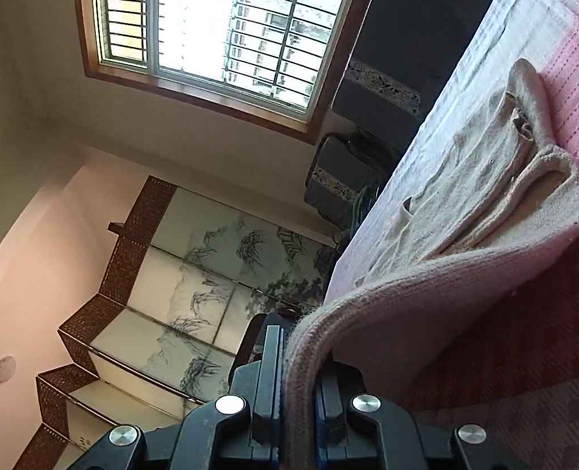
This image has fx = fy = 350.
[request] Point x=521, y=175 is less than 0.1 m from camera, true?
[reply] No.
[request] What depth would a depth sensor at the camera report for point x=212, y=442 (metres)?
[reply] 0.06
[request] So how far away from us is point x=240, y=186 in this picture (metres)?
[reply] 2.60
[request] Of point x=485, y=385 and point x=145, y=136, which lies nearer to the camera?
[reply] point x=485, y=385
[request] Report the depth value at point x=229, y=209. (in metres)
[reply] 2.54
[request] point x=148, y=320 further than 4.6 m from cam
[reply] No.
